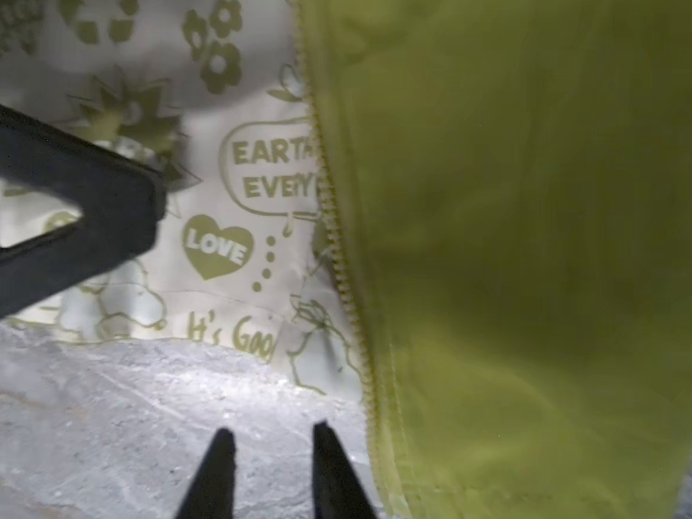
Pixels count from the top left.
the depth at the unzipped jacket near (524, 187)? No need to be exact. 14 centimetres from the camera.
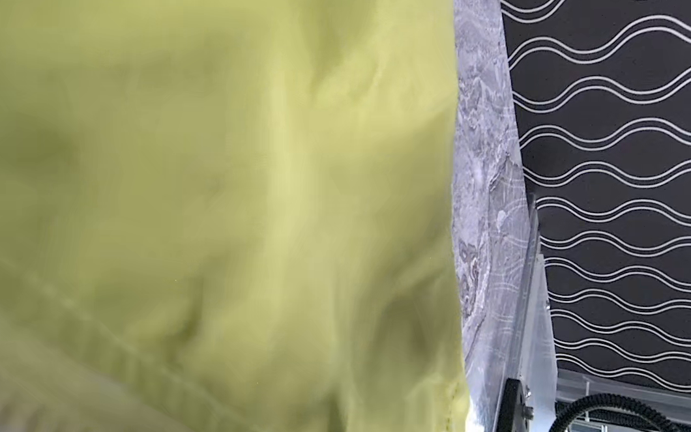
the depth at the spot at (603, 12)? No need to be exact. 37 centimetres from the camera.
